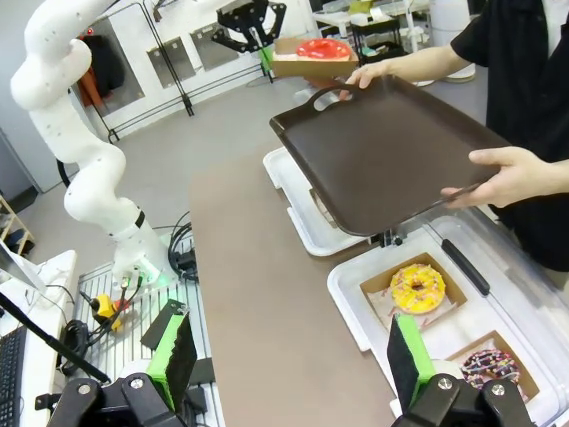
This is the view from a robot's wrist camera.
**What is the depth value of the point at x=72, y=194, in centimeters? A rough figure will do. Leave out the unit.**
80

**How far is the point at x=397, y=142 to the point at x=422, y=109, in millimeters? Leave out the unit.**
106

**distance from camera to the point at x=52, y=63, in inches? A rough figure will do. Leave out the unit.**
24

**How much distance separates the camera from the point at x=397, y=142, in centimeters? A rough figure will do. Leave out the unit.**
57

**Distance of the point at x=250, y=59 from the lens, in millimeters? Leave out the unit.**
3868

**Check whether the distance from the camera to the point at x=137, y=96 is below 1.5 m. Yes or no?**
no

